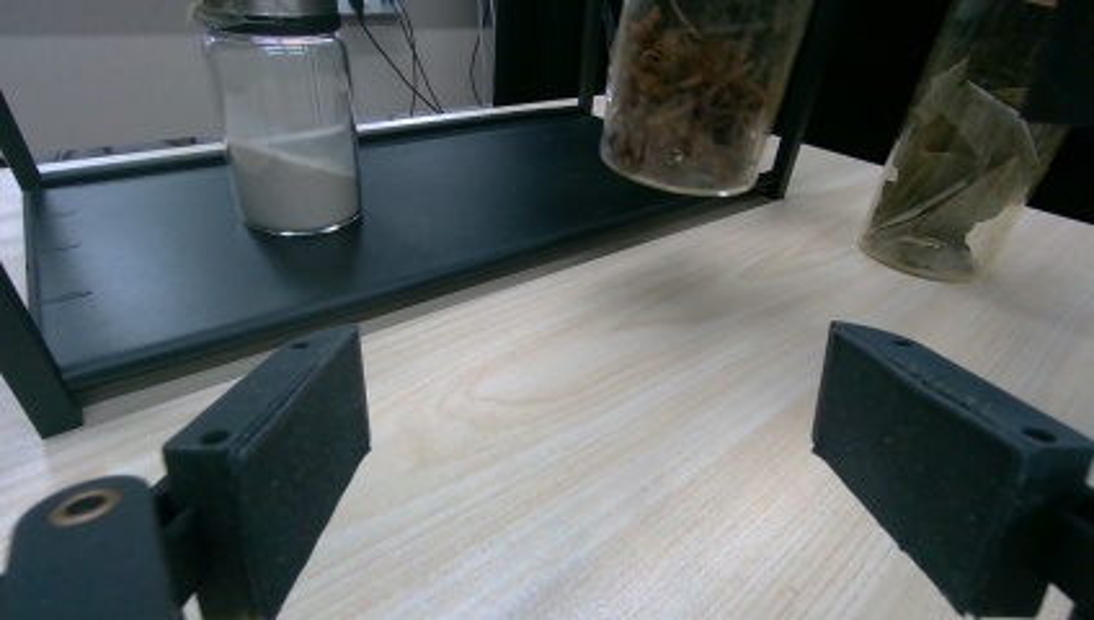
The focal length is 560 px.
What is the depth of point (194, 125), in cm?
136.9
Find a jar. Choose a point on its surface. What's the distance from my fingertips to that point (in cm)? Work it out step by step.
Where the fingertips would meet: pixel (597, 342), depth: about 11.2 cm
Jar: pixel (697, 89), depth: about 19.1 cm
Forward = object depth - fingertip depth = 19.1 - 11.2 = 7.9 cm
Right of the fingertips: about 4.2 cm
Down from the fingertips: about -8.2 cm
Total distance = sqrt(forward^2 + right^2 + down^2) = sqrt(7.9^2 + 4.2^2 + (-8.2)^2) = 12.1 cm
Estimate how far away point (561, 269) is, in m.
0.271
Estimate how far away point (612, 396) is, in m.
0.195
